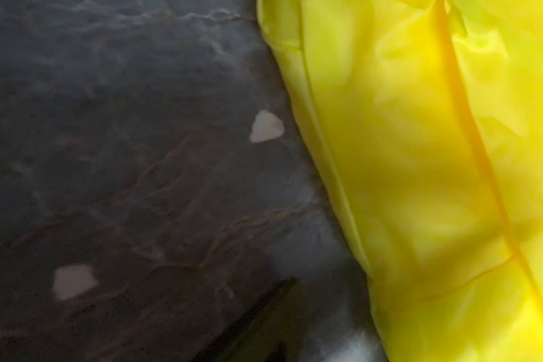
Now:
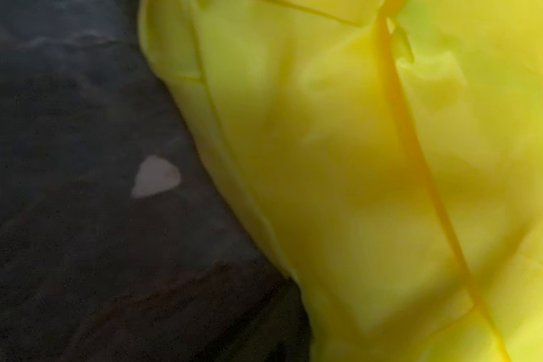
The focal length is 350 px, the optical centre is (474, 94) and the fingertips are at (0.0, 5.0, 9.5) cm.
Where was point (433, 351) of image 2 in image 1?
[476, 292]
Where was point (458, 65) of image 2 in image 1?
[502, 41]
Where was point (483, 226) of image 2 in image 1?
[522, 186]
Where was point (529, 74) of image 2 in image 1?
out of view
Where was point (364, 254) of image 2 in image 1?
[425, 200]
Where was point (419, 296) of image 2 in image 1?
[465, 240]
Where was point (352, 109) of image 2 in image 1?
[415, 76]
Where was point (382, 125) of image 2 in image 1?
[439, 91]
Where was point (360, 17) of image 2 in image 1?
[422, 1]
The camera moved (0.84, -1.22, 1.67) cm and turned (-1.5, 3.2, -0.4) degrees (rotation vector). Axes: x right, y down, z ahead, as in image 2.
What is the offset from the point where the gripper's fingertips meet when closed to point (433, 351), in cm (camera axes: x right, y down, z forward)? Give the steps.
In image 1: (476, 292)
Lens distortion: small
Without the rotation = (476, 292) rotated by (1.5, -3.2, 0.4) degrees = (455, 280)
Shift in y = 280 − 351 = -71 px
Pixels from centre = 280 − 94 = 186 px
Depth = (focal length × move down − pixels from centre × move ahead) ÷ shift = (350 × (-1.22) − 186 × 1.67) ÷ (-71) = (-427 − 310.62) ÷ (-71) = -737.62 ÷ (-71) = 10.4 cm
Right of the camera ≈ -1.2 cm
Down from the camera ≈ 7.2 cm
From the fingertips = (right, down, depth) − fingertips = (-1.2, 7.2, 10.4) − (0.0, 5.0, 9.5) = (-1.2, 2.2, 0.9) cm
If I closed now, would that point be between the fingertips? no
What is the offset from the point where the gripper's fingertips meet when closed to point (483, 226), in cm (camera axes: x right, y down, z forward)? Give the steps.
In image 1: (522, 186)
Lens distortion: small
Without the rotation = (522, 186) rotated by (1.5, -3.2, 0.4) degrees = (501, 176)
Shift in y = 176 − 226 = -50 px
Pixels from centre = 176 − 94 = 82 px
Depth = (focal length × move down − pixels from centre × move ahead) ÷ shift = (350 × (-1.22) − 82 × 1.67) ÷ (-50) = (-427 − 136.94) ÷ (-50) = -563.94 ÷ (-50) = 11.3 cm
Right of the camera ≈ 0.3 cm
Down from the camera ≈ 4.0 cm
From the fingertips = (right, down, depth) − fingertips = (0.3, 4.0, 11.3) − (0.0, 5.0, 9.5) = (0.3, -1.0, 1.8) cm
If I closed now, would that point be between the fingertips? no
